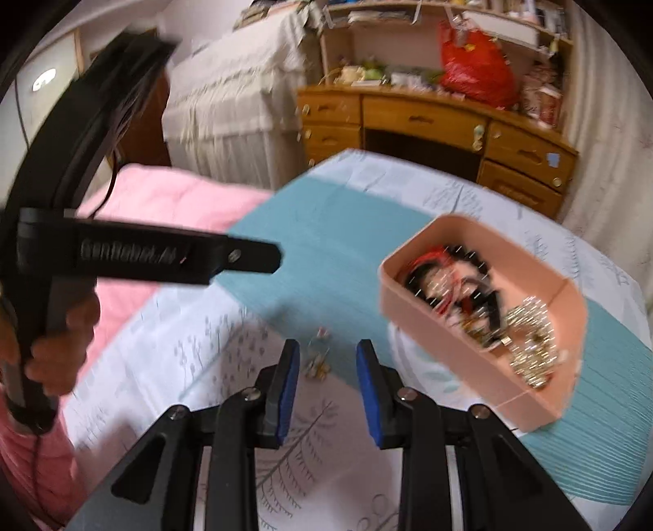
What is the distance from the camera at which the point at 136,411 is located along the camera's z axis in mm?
161

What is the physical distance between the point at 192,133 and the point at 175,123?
344 millimetres

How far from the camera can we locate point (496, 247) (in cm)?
20.5

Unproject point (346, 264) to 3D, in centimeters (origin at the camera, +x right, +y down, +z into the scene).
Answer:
(1.9, -1.7, 25.2)

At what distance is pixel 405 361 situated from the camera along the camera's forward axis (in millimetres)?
180

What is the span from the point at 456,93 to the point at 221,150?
4.375 feet

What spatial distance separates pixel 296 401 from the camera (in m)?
0.169

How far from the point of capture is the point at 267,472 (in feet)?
0.438

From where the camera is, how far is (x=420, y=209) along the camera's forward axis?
11.88 inches

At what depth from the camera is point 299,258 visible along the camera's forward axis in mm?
264

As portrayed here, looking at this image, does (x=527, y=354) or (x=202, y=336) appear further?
(x=202, y=336)

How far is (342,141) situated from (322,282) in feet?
3.212

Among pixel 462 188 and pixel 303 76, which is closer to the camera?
pixel 462 188

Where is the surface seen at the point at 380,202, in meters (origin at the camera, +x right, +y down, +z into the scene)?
(0.071, -0.105, 0.318)

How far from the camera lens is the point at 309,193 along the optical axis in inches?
13.71

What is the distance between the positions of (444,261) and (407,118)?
848 millimetres

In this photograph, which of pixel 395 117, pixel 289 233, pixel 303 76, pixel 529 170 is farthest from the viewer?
pixel 303 76

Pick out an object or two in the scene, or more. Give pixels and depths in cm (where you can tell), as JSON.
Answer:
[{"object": "pink tray", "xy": [445, 355], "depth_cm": 16.4}, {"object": "wooden desk", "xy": [429, 119], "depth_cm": 70.5}, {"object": "red bag", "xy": [477, 69]}, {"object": "ring", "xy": [317, 360]}]
